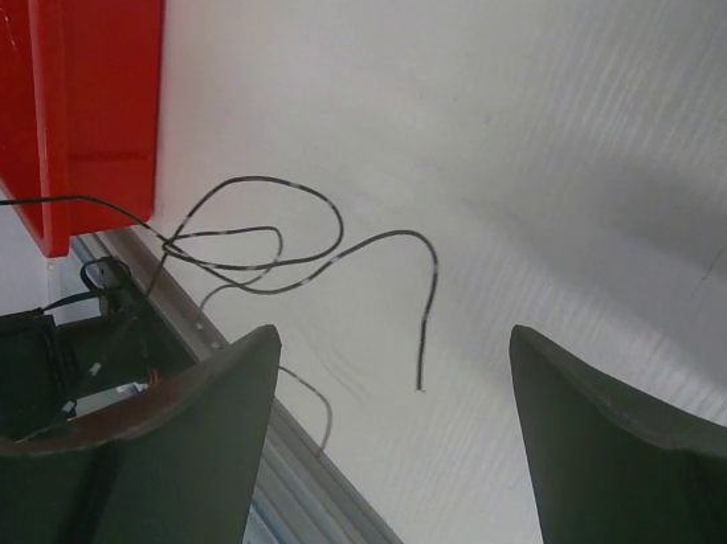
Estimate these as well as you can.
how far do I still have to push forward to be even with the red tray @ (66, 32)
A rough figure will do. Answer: 222 mm
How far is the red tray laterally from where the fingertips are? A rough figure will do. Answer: 191 mm left
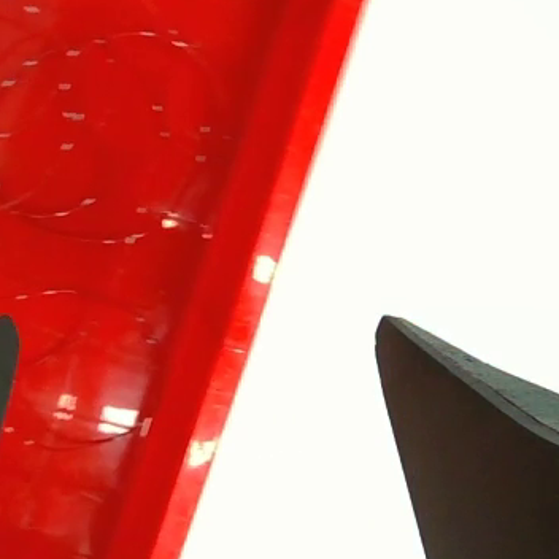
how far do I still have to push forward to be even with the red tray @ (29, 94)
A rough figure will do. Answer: 171 mm
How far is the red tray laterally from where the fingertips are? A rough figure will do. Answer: 82 mm left
